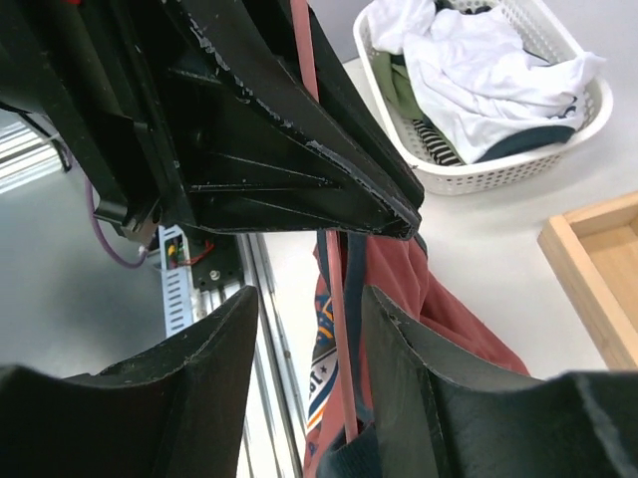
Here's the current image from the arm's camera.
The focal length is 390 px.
How far is the white cloth @ (481,89) laterally from where the fingertips are? Use a full sentence.
Measured sideways from the fingers, the position of the white cloth @ (481,89) is 187mm to the right.
How far in front of the end effector tip, along its axis, is the white cloth @ (481,89)? Use a full sentence.
For the fingertips to be even with the white cloth @ (481,89), the arm must advance 329mm.
